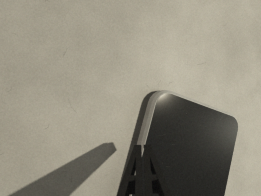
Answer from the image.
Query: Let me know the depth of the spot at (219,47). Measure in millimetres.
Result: It's about 146 millimetres away.
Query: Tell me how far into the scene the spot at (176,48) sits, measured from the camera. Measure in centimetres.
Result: I'd estimate 13.1 centimetres.
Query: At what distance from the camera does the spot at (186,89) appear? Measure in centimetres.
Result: About 13.5 centimetres.
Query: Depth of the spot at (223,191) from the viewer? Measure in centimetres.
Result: The spot at (223,191) sits about 13.7 centimetres away.
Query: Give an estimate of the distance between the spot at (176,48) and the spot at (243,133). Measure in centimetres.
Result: That's roughly 9.0 centimetres.
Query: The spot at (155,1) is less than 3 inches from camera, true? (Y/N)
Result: N
